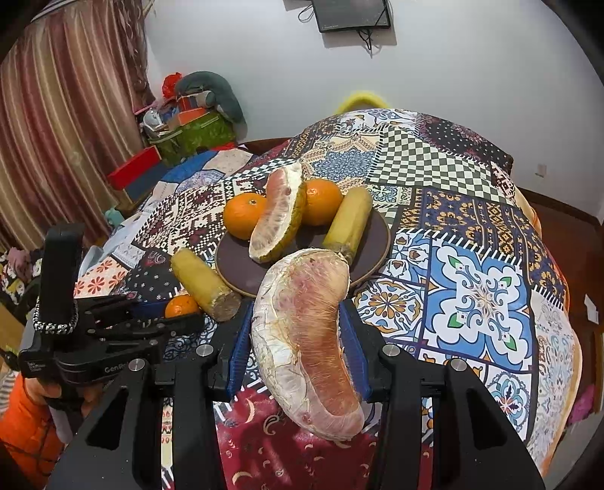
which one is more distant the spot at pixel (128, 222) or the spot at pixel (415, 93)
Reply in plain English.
That's the spot at pixel (415, 93).
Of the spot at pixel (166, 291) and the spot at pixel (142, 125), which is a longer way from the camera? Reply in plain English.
The more distant is the spot at pixel (142, 125).
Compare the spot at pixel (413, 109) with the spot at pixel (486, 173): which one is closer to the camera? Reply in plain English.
The spot at pixel (486, 173).
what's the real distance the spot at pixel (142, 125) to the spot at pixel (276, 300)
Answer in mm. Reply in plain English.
About 2033 mm.
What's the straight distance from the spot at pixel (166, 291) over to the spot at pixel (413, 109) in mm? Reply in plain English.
Best guess: 1420 mm.
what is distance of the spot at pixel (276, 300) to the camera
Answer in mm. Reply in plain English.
Somewhere near 108 mm.
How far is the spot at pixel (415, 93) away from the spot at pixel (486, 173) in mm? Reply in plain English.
Roughly 975 mm.
